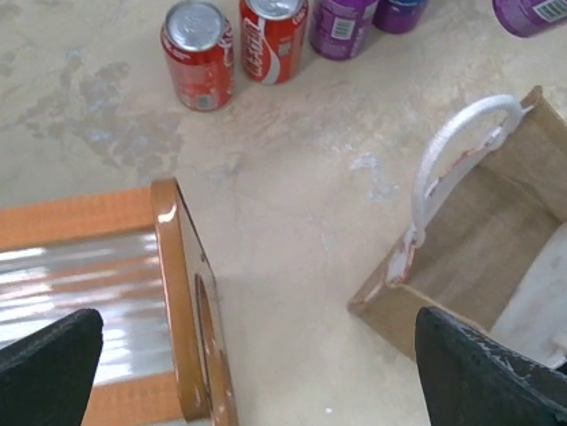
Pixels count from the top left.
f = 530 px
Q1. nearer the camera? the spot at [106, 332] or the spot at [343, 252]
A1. the spot at [106, 332]

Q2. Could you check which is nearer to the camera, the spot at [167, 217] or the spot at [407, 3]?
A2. the spot at [167, 217]

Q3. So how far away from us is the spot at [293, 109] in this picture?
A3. 58.2 centimeters

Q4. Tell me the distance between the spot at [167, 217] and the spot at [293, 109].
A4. 37.8 centimeters

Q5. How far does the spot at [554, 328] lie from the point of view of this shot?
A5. 43.2 centimeters

